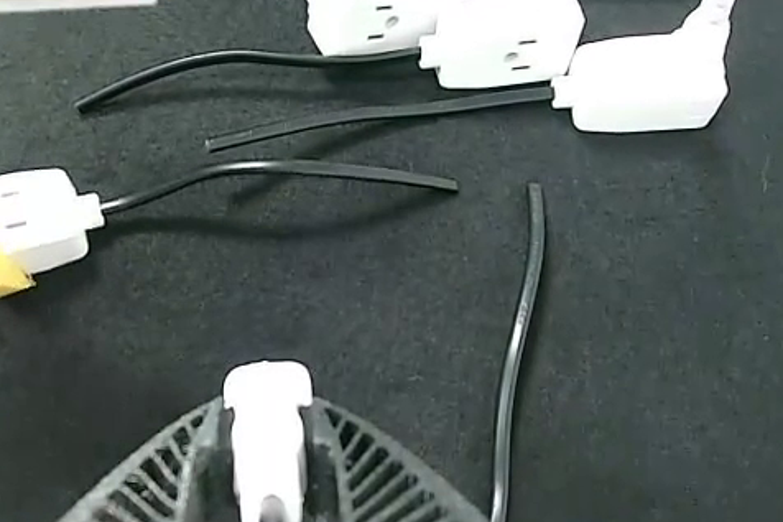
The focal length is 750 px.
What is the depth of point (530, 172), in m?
0.269
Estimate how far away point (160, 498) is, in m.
0.106
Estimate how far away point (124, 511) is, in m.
0.103
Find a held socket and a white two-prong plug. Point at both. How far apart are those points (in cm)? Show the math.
Held socket: at (25, 219), depth: about 23.9 cm
White two-prong plug: at (267, 435), depth: about 12.5 cm
Offset across the image: about 9.9 cm
Depth offset = 23.9 - 12.5 = 11.4 cm
Total distance = sqrt(offset across the image^2 + depth offset^2) = sqrt(9.9^2 + 11.4^2) = 15.1 cm
